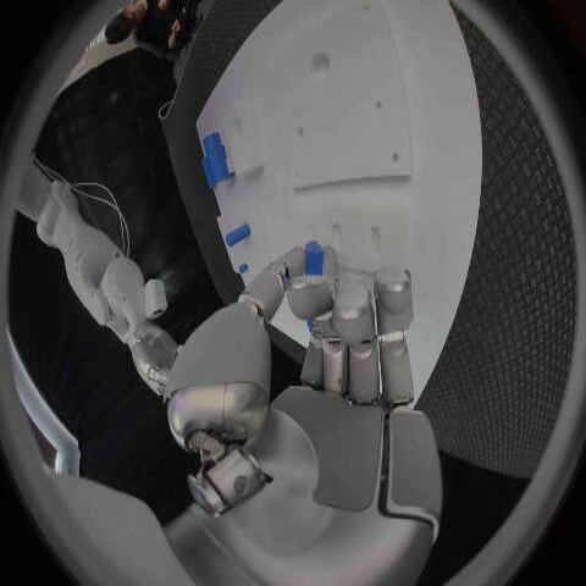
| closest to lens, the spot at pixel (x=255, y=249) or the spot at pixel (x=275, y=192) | The spot at pixel (x=275, y=192). |
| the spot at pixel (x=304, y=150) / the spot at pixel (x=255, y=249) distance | 15 centimeters. |
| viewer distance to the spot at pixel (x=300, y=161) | 13 centimeters. |
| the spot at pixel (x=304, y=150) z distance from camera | 12 centimeters. |
